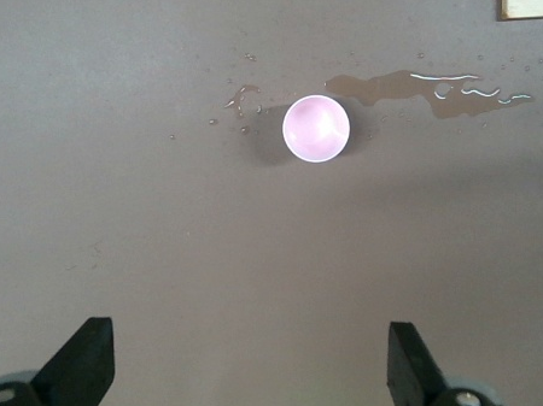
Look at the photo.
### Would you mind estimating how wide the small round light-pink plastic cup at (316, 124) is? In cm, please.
7.8

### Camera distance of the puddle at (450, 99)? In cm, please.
61.8

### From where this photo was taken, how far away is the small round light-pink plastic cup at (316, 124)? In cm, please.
56.5

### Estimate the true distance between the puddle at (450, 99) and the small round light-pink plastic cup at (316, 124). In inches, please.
7.6

